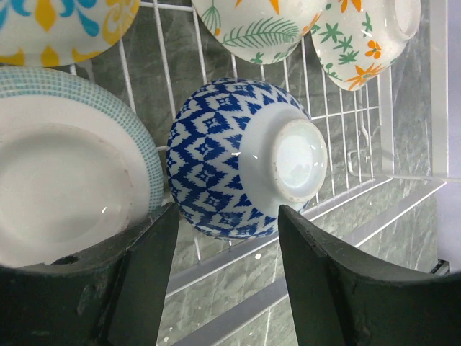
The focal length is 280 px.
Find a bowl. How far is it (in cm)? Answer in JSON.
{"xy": [361, 36], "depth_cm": 23.3}
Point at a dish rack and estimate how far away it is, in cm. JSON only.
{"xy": [362, 160], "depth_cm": 39.7}
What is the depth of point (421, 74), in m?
0.496
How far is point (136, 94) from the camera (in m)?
0.208
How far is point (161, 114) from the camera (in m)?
0.220
